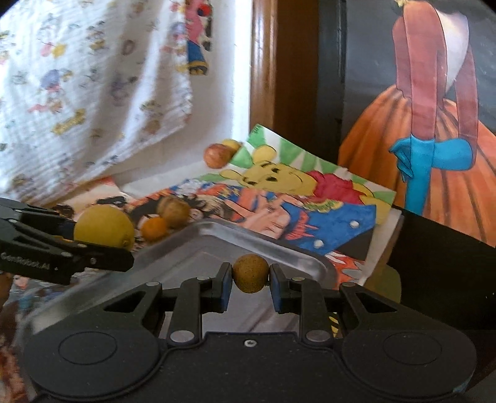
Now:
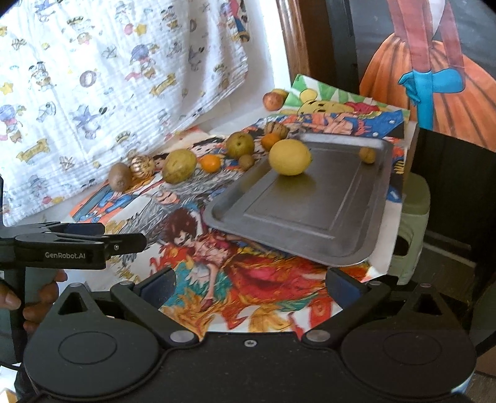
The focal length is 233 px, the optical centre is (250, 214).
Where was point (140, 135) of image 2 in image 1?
[37, 181]
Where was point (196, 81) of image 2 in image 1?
[116, 120]
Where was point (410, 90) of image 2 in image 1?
[403, 161]
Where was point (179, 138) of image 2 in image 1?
[85, 189]
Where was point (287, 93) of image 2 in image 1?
[238, 147]
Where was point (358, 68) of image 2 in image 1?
[342, 126]
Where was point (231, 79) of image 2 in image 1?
[164, 121]
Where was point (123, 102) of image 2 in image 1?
[23, 140]
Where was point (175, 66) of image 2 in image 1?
[87, 99]
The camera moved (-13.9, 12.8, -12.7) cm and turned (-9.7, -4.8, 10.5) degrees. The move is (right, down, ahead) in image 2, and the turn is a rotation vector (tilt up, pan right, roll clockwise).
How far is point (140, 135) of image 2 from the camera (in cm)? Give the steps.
Same point in image 1: (37, 181)
Lens distortion: too large to triangulate
Depth ≈ 43.6 cm
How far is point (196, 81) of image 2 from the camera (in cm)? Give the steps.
Same point in image 1: (116, 120)
Lens distortion: too large to triangulate
Depth ≈ 49.9 cm
